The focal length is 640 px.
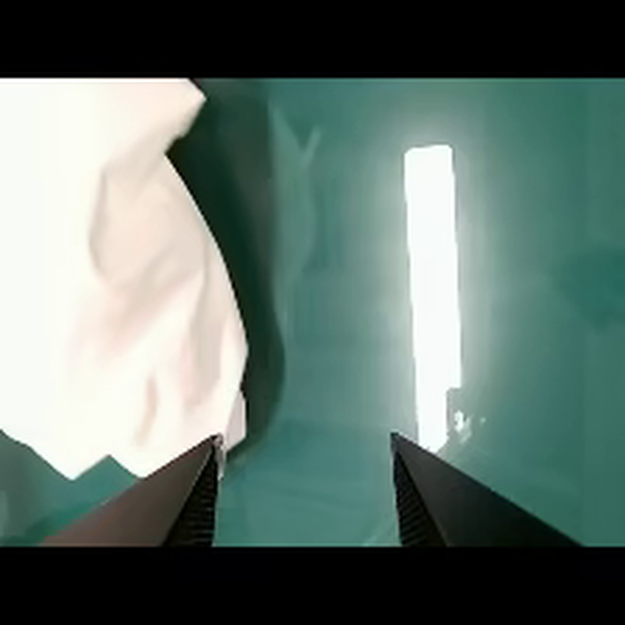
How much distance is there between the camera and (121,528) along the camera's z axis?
115 mm

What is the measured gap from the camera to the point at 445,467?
5.48 inches

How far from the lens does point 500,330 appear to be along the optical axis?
0.964 feet

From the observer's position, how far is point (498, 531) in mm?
109

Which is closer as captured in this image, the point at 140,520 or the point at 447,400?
the point at 140,520

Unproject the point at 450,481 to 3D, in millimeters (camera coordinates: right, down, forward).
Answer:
(37, 28, 131)

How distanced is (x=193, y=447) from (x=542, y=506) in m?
0.21

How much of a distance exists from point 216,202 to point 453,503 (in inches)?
10.73

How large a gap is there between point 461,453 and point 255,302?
138 millimetres

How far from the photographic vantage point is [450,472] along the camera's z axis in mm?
135

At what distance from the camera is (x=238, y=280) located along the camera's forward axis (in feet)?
1.20

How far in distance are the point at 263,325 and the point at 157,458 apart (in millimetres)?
101

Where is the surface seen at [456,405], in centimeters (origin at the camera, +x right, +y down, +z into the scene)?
(9.1, 2.9, 31.4)

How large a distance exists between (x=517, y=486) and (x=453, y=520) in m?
0.21

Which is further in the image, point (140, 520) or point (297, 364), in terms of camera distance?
point (297, 364)

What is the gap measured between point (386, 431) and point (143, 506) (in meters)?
0.23

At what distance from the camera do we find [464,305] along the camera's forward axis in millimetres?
300

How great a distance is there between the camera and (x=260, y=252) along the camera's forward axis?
1.165 ft

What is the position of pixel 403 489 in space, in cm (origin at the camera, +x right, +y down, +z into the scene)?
(3.2, 3.4, 15.3)

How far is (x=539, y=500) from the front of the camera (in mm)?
302
